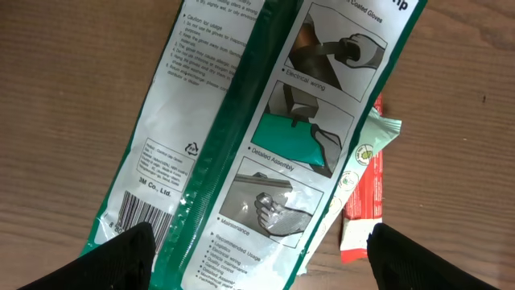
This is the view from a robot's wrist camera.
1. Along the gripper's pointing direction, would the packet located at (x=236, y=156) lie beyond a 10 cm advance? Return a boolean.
false
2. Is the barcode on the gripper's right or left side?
left
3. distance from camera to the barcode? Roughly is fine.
17 cm
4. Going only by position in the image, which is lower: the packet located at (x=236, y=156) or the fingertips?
the fingertips
